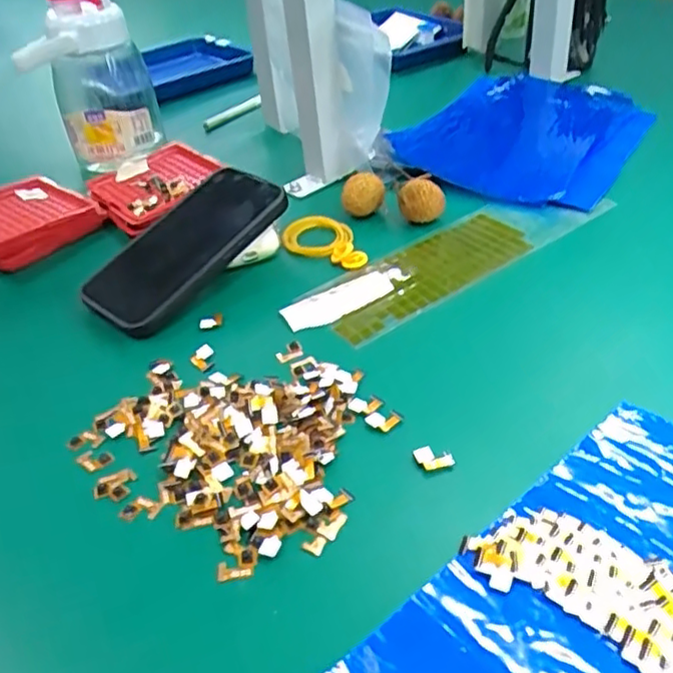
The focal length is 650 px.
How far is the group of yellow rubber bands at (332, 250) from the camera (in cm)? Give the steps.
Opposite edges: (282, 232), (368, 257)
True span across the view ≈ 7.0 cm
Apparent span = sqrt((368 - 282)^2 + (257 - 232)^2) = 90 px
Depth = focal length * true span / apparent span = 650 * 7.0 / 90 = 50.6 cm
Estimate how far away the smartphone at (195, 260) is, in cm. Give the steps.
Opposite edges: (106, 320), (265, 179)
True span across the view ≈ 15.7 cm
Apparent span = sqrt((265 - 106)^2 + (320 - 179)^2) = 213 px
Depth = focal length * true span / apparent span = 650 * 15.7 / 213 = 47.9 cm
